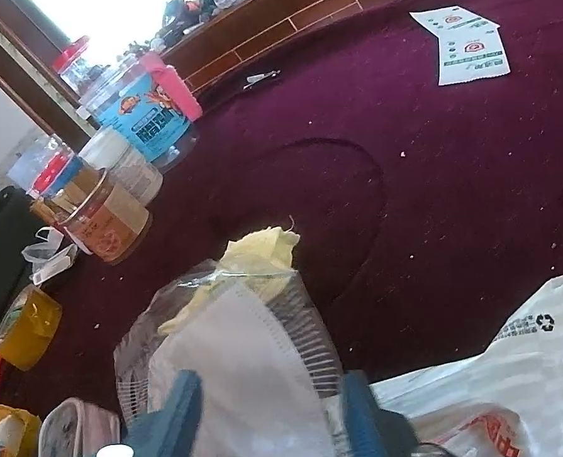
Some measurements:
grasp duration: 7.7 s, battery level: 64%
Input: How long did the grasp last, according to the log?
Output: 7.7 s
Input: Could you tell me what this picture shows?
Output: A gripper's view of a cluttered dark purple surface, with a clear package holding something white and pale yellow in front, plastic jars and a roll of tape on the left, small white packets at the top right and a white plastic bag at the lower right.
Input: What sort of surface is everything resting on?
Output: A dark purple, cloth-like surface.
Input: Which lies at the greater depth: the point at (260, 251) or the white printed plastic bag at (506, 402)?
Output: The point at (260, 251).
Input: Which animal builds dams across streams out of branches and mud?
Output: The beaver
